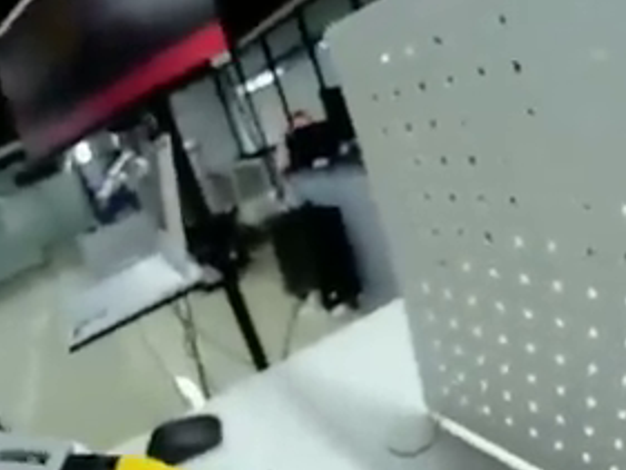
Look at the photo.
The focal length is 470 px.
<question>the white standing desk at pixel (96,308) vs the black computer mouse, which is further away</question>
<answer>The white standing desk</answer>
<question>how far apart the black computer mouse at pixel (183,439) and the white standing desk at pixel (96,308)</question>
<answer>0.451 meters</answer>
